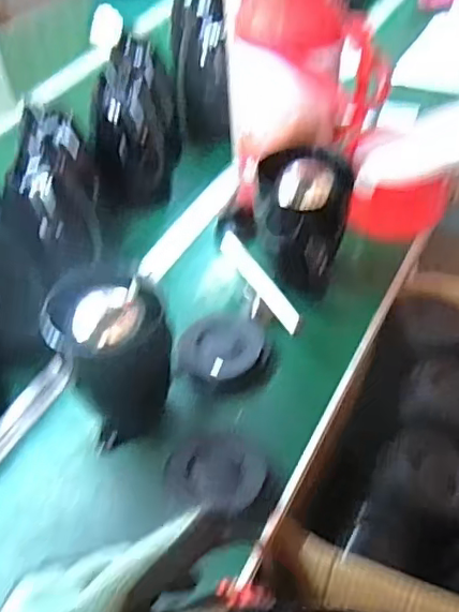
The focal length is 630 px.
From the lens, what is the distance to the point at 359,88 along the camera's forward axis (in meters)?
0.941

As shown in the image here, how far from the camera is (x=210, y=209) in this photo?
108.8 centimetres

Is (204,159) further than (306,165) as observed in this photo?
Yes

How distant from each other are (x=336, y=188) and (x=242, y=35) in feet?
0.894

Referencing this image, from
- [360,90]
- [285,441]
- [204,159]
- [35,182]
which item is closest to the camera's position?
[285,441]

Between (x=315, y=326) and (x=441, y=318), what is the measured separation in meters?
0.199

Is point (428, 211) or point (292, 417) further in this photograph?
point (428, 211)

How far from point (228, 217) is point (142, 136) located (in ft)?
0.611

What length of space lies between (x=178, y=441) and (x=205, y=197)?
19.57 inches

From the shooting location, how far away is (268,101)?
945mm

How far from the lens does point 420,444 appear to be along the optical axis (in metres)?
0.779

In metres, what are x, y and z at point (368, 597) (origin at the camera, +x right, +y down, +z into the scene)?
(0.149, 0.313, 0.657)

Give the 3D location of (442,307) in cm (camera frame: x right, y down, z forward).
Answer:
(31.9, 0.2, 94.9)

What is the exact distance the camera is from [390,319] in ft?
3.137

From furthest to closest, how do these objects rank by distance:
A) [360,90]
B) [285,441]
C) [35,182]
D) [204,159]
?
[204,159]
[360,90]
[35,182]
[285,441]

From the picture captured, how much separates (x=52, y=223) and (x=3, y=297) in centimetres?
11.6

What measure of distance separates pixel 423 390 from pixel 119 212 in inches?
22.61

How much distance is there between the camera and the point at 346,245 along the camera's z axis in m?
1.115

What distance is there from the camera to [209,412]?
0.789 meters

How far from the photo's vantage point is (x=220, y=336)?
2.805 ft

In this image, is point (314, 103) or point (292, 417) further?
point (314, 103)

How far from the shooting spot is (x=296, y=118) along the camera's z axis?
36.08 inches

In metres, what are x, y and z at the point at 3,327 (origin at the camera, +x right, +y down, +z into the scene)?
(-0.294, 0.028, 0.818)
